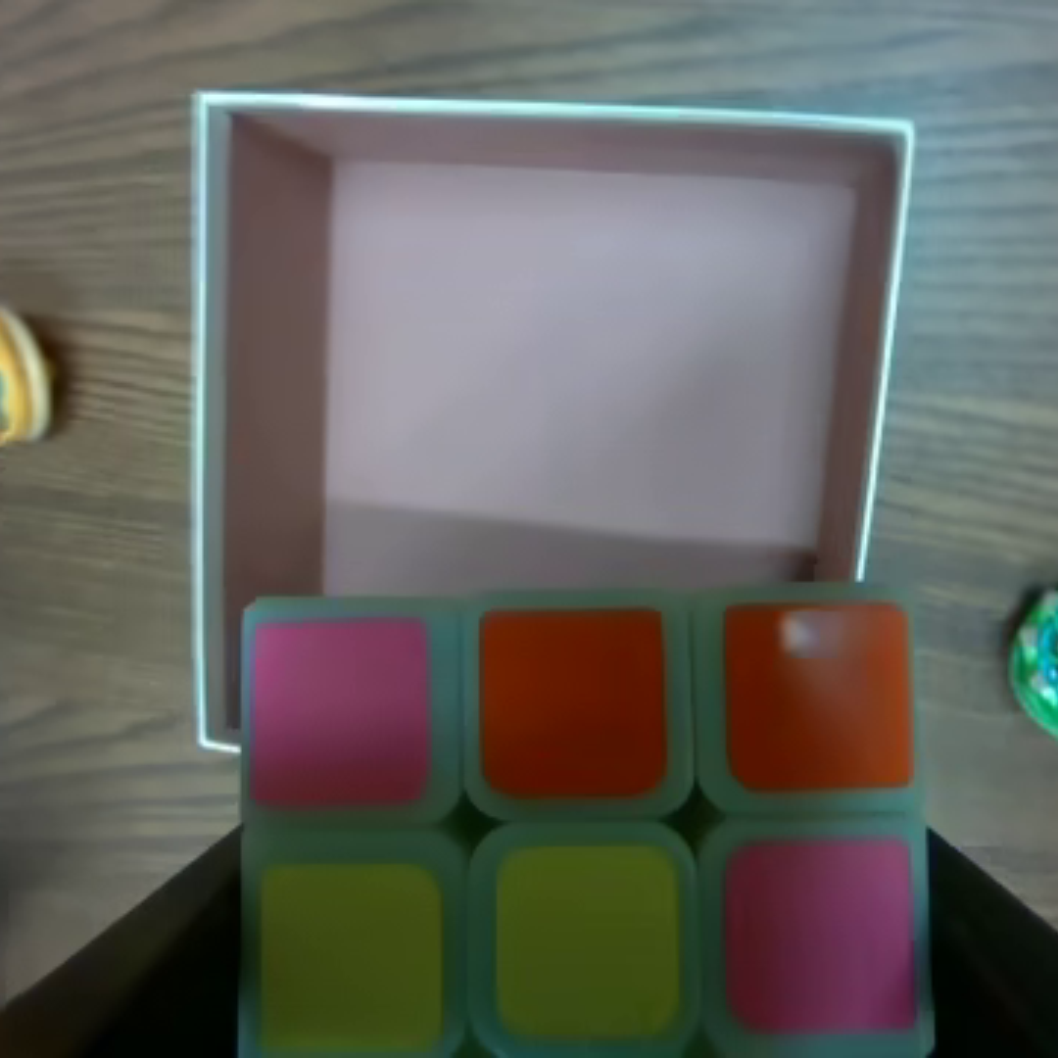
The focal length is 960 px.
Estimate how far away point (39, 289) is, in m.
0.372
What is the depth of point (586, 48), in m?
0.328
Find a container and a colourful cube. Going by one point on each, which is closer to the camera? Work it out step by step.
Container: pixel (542, 298), depth ≈ 34.4 cm
Colourful cube: pixel (580, 886), depth ≈ 7.4 cm
Comparison: 7.4 < 34.4
Closer: colourful cube
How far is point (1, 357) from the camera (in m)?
0.341
